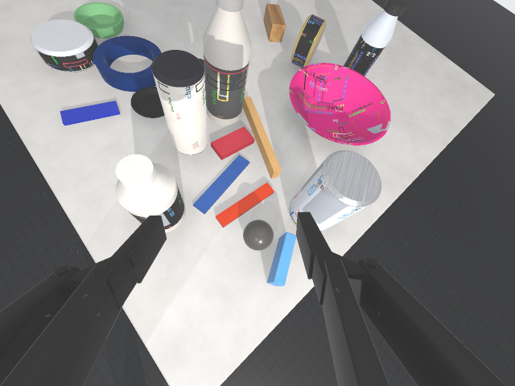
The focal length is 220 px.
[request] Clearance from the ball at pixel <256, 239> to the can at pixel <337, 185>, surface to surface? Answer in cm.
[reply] 3.9 cm
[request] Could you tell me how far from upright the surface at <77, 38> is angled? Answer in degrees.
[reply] 90 deg
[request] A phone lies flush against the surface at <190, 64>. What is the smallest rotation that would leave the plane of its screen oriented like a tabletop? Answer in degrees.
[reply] 0 deg
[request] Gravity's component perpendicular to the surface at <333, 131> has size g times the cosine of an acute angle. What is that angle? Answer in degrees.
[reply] 0 deg
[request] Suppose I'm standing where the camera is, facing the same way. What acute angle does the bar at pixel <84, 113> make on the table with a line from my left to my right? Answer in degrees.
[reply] 26 deg
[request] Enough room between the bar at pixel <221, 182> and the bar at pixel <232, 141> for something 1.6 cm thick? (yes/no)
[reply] no
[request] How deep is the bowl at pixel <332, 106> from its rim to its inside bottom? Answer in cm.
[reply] 4.5 cm
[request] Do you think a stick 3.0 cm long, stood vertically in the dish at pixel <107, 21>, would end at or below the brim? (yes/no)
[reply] no
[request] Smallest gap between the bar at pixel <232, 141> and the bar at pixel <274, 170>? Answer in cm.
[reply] 0.5 cm
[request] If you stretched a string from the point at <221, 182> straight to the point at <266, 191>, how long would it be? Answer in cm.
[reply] 6.8 cm
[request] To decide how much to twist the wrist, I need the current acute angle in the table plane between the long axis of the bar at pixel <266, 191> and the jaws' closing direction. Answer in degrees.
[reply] 37 deg
